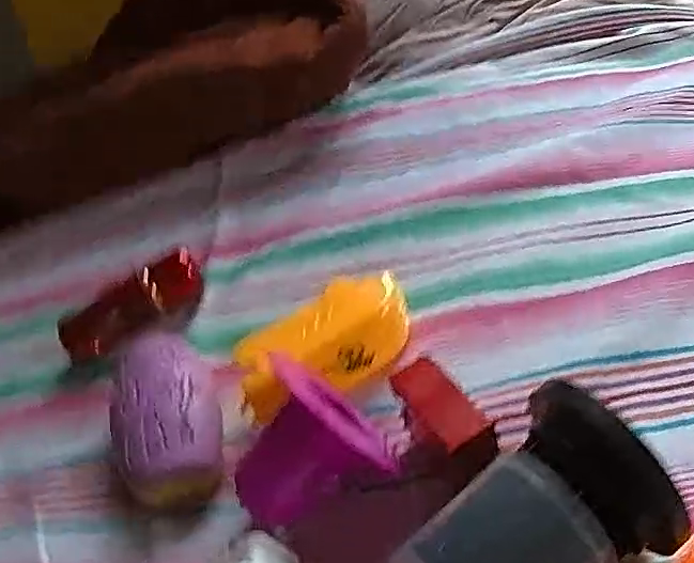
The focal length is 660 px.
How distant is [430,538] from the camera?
0.152 m

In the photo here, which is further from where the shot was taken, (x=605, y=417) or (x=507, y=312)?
(x=507, y=312)

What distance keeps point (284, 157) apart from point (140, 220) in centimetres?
9.2

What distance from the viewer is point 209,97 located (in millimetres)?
380

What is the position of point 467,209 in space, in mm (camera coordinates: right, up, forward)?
(56, 35, 304)

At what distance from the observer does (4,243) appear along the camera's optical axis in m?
0.421

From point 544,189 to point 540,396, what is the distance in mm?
161

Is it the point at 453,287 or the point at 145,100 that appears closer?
the point at 453,287

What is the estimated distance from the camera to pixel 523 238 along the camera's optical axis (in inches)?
11.04

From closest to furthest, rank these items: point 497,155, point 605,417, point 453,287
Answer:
point 605,417 < point 453,287 < point 497,155

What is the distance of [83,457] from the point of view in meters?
0.251

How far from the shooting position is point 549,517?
0.464 feet

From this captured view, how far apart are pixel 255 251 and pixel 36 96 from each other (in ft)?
1.305

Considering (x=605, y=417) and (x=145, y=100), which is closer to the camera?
(x=605, y=417)

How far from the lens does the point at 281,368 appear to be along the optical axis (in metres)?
0.194

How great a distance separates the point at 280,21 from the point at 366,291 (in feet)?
0.759

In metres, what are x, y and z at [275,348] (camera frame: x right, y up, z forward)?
(-0.026, -0.024, 0.239)

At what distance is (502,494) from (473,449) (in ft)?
0.108

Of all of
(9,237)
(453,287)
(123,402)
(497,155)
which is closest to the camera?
(123,402)

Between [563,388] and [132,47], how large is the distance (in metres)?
0.528

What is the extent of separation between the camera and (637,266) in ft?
0.830

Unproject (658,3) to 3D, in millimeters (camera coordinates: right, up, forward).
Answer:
(229, 225, 433)

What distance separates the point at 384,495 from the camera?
0.676 ft
